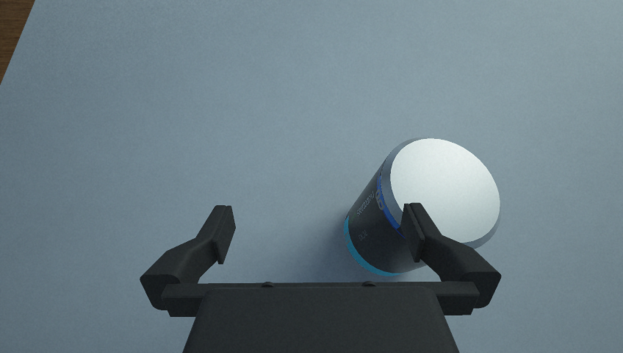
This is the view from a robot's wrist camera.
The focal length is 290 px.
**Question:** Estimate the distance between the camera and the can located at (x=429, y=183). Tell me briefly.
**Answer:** Maybe 6.6 in.

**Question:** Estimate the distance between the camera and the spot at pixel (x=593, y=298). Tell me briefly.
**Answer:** Maybe 10.4 in.

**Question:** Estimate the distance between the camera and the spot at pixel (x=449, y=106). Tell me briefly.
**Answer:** Maybe 13.7 in.

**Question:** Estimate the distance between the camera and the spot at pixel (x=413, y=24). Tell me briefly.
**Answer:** Maybe 16.1 in.

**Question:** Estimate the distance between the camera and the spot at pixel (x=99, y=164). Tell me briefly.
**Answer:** Maybe 10.4 in.

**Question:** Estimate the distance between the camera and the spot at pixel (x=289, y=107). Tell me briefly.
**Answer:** Maybe 12.5 in.

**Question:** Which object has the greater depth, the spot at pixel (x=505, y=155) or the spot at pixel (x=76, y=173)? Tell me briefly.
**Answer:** My answer is the spot at pixel (x=505, y=155).

